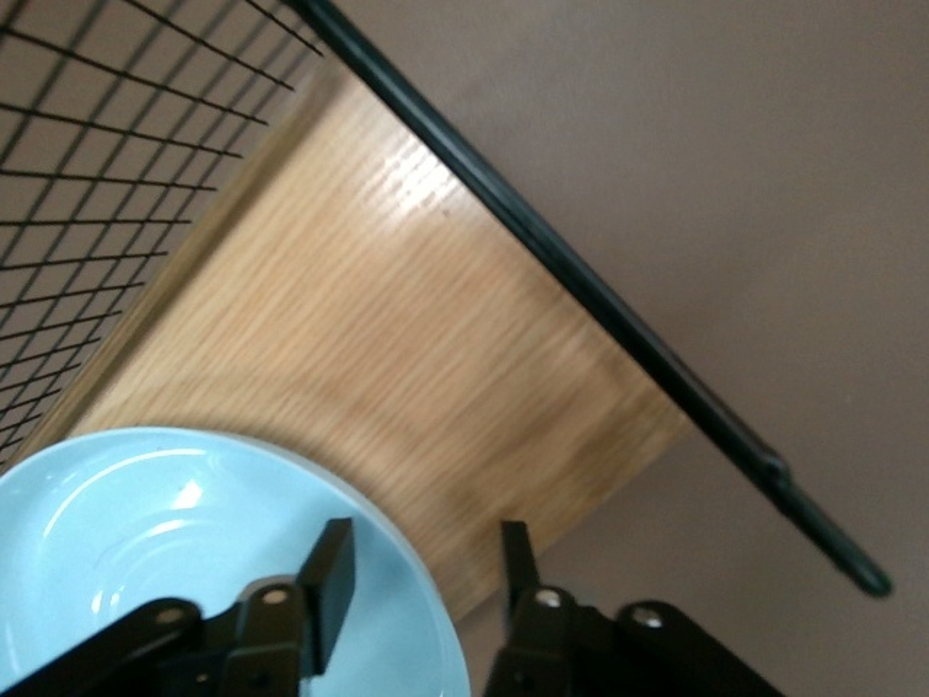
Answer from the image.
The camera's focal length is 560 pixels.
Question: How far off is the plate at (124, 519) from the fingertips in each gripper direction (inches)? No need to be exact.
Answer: left 4 inches, up 0 inches, forward 1 inch

